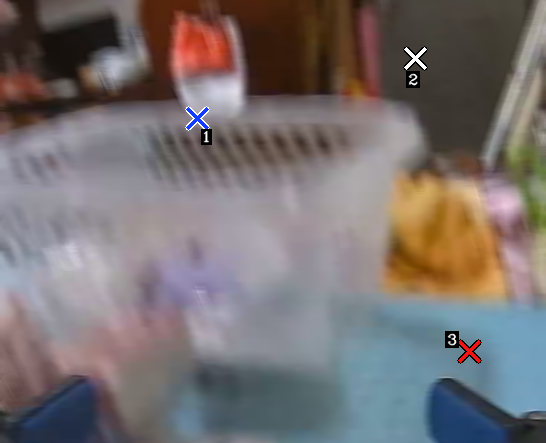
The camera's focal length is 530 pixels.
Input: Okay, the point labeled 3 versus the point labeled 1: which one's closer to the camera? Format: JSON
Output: {"value": "point labeled 3"}
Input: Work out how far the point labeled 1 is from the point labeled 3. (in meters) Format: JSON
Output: {"value_m": 0.25}
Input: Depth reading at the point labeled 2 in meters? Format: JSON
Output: {"value_m": 2.45}
